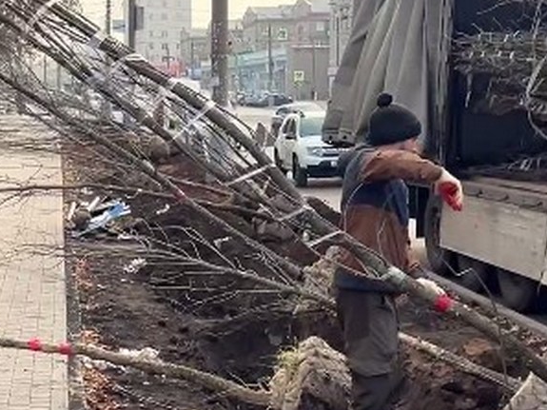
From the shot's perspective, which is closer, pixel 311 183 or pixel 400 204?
pixel 400 204

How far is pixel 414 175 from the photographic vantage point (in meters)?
5.78

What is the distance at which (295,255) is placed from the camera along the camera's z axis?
8.66m

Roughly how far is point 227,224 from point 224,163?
31 cm

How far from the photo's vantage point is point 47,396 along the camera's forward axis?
23.7 feet

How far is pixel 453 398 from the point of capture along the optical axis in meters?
6.85

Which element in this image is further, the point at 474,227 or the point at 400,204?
the point at 474,227

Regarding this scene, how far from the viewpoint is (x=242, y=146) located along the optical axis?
6.18 meters

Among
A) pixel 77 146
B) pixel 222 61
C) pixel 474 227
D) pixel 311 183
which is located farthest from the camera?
pixel 311 183

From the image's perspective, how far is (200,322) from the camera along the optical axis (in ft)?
32.0

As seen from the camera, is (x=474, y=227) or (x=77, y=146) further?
(x=474, y=227)

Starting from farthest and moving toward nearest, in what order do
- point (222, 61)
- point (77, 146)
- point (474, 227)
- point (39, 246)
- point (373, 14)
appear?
point (222, 61)
point (373, 14)
point (474, 227)
point (39, 246)
point (77, 146)

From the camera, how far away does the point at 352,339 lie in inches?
237

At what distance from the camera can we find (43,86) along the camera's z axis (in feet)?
18.8

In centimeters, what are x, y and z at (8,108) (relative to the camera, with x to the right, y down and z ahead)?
(-127, -46, 577)

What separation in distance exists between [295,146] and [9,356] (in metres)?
18.0

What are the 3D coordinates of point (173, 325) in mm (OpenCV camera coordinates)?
(-846, 1023, 10279)

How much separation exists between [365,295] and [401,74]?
6.09 meters

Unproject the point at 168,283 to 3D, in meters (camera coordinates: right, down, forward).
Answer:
(-0.83, 0.62, 9.60)

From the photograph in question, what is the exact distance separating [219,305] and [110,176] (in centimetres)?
464

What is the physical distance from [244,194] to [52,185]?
0.99m

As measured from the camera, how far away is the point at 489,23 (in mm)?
11559

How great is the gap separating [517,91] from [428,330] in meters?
2.89
